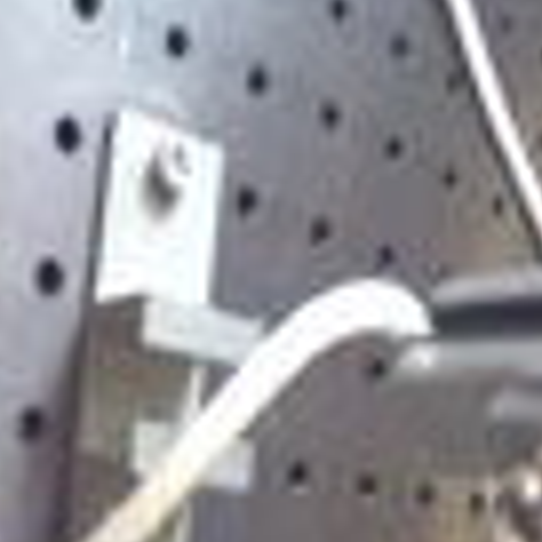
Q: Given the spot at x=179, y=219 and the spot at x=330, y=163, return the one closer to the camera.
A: The spot at x=179, y=219, by the look of it.
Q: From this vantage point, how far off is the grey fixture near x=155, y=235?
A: Maybe 0.190m.
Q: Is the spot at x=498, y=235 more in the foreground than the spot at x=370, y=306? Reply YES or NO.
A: NO
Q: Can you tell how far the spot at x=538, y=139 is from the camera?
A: 0.289m.
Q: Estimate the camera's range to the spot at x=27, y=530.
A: Estimated at 0.171m.
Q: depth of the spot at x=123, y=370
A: Depth: 0.183m.
